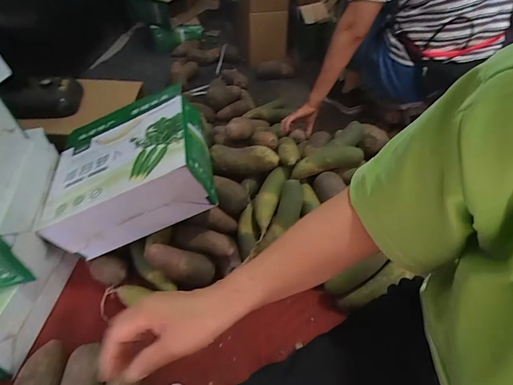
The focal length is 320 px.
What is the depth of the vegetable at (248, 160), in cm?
84.7
